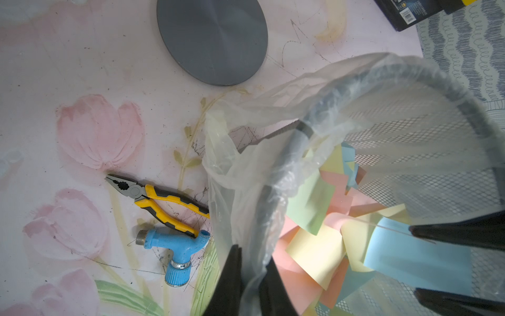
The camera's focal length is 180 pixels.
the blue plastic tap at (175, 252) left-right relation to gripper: left
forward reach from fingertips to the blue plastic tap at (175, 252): 12.7 centimeters
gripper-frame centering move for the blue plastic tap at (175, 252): left by 12.0 centimeters; down by 17.4 centimeters
